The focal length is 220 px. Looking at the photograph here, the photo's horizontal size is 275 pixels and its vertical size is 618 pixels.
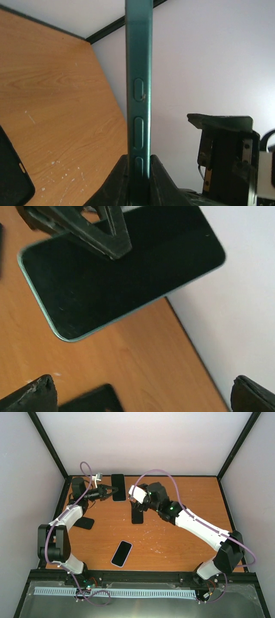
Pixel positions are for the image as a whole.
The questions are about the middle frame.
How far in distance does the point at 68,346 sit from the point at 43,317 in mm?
69

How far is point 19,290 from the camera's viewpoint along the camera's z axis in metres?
0.398

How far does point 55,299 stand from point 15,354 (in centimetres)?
26.1

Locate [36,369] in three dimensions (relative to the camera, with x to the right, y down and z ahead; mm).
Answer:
(-161, 97, 343)

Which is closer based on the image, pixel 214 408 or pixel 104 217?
pixel 104 217

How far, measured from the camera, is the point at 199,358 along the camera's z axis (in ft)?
1.860

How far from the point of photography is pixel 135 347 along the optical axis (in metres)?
0.466

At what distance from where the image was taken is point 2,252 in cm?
42.0

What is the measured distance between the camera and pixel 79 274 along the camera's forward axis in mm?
141

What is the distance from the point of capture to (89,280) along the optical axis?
142mm

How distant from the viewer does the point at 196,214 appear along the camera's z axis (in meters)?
0.175

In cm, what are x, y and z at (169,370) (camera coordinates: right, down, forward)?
(7.3, 13.8, 48.3)

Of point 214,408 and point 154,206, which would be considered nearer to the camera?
point 154,206

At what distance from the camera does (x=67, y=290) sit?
0.137 metres

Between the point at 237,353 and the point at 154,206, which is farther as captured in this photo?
the point at 237,353

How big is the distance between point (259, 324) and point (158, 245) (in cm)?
40.0

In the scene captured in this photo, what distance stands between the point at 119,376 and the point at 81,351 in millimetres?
87
